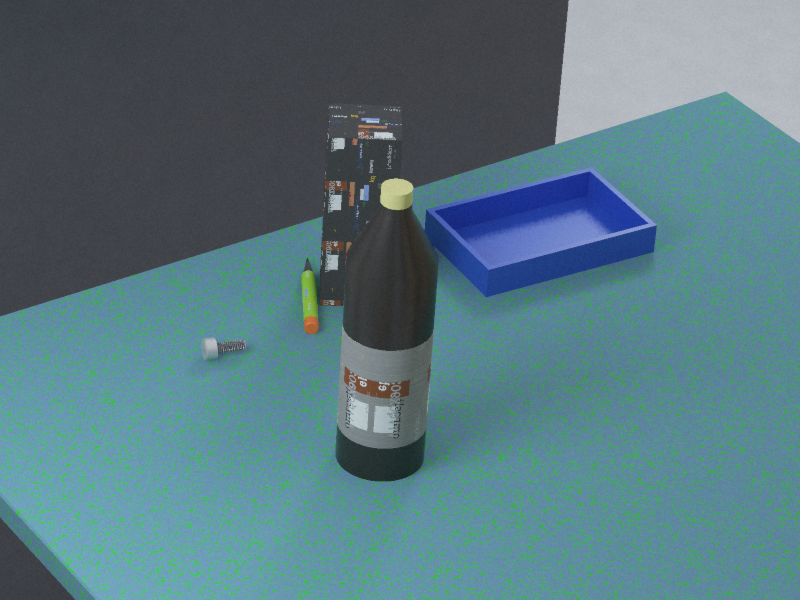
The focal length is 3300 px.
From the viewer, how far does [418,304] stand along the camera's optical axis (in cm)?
312.4

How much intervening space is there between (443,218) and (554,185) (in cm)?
14.2

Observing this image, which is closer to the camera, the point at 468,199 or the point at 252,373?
the point at 252,373

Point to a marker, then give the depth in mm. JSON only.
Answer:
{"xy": [309, 299], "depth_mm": 3463}

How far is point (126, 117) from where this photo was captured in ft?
12.564

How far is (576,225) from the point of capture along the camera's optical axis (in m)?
3.638

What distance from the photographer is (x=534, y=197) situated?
3.652 meters

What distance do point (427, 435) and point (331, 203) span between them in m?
0.279

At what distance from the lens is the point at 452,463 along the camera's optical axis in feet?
10.697

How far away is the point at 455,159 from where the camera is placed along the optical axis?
417.8cm

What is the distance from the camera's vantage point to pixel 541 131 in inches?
167.07

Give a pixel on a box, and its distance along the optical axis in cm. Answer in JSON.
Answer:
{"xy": [354, 182], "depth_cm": 339.8}

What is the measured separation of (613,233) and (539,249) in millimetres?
84

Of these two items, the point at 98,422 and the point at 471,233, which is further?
the point at 471,233

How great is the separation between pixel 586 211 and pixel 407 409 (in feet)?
1.817

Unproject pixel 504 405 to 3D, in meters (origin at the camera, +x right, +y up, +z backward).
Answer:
(0.106, -0.107, -3.348)

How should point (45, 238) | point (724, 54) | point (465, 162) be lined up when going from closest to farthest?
point (45, 238)
point (465, 162)
point (724, 54)

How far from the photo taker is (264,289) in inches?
137.85

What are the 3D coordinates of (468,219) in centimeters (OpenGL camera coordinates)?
(7.5, 8.8, -361.8)
